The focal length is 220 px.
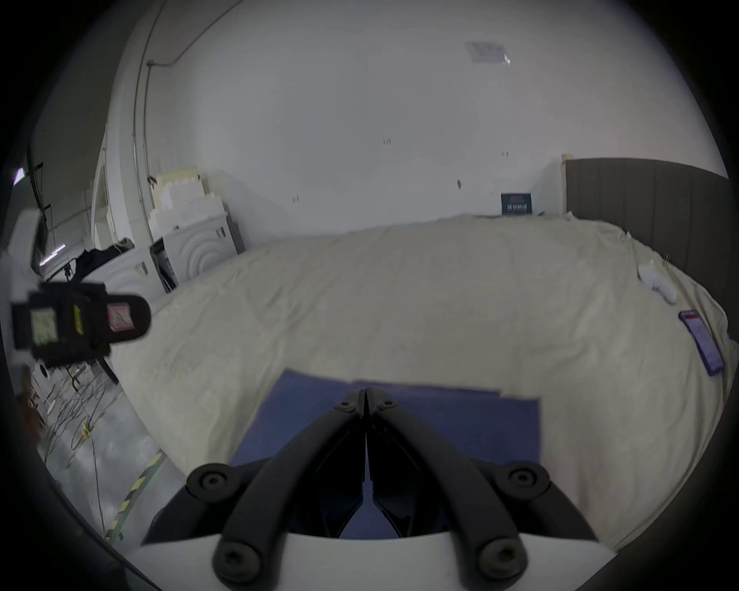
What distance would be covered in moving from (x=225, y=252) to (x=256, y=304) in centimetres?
121.2

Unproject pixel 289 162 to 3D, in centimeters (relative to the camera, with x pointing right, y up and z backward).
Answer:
(-50.3, 83.7, -114.9)

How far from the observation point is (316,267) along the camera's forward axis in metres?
0.626

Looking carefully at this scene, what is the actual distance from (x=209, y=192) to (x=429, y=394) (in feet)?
7.023

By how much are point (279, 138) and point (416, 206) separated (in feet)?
3.210

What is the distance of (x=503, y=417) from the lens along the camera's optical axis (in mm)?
159

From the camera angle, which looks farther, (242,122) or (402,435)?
(242,122)

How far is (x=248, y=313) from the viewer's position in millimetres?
446

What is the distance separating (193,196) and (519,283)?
1.795 meters

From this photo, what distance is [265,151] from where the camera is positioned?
3.753 feet

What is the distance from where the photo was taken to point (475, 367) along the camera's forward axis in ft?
0.723

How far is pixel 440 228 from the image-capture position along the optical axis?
2.542ft

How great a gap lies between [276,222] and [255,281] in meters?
0.915

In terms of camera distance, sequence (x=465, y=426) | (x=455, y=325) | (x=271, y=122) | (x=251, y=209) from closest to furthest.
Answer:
(x=465, y=426), (x=455, y=325), (x=271, y=122), (x=251, y=209)

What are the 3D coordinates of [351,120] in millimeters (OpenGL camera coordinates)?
(-98, 962, -944)

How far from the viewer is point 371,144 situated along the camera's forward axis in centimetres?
99.4

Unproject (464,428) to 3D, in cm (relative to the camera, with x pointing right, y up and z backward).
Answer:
(8.5, -11.9, -16.2)

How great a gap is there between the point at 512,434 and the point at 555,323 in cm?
18.4

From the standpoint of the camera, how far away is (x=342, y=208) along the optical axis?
1.214m

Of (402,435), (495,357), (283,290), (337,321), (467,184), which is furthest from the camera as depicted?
(467,184)

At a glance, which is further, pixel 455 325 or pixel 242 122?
pixel 242 122

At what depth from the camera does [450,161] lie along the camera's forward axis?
0.928 m
